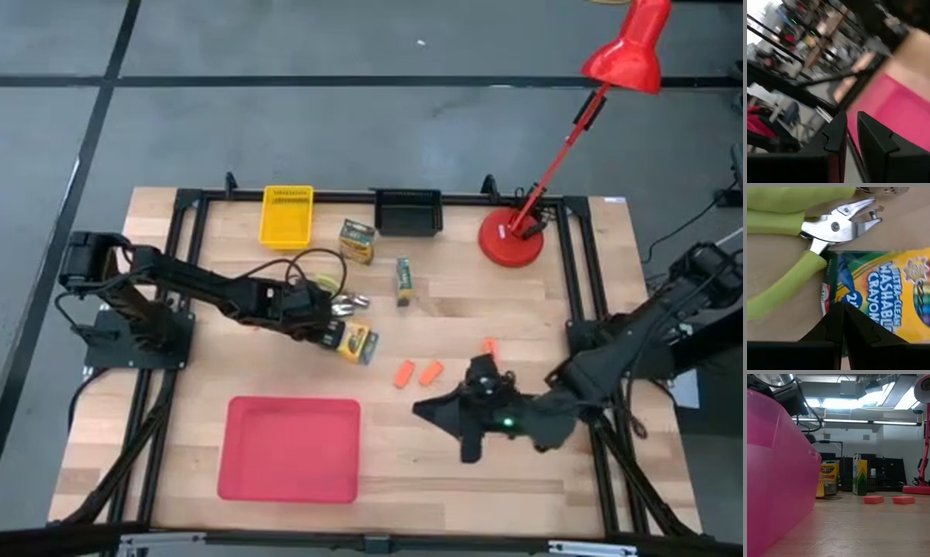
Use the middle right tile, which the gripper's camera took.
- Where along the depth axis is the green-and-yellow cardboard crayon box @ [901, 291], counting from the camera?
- 12.5 cm
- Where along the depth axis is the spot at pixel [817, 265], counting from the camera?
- 10.9 cm
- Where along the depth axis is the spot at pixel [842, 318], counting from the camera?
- 8.0 cm
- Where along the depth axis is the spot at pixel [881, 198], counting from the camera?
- 13.9 cm
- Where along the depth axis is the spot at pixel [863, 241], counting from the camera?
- 13.3 cm
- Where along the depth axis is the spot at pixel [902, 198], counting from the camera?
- 14.7 cm
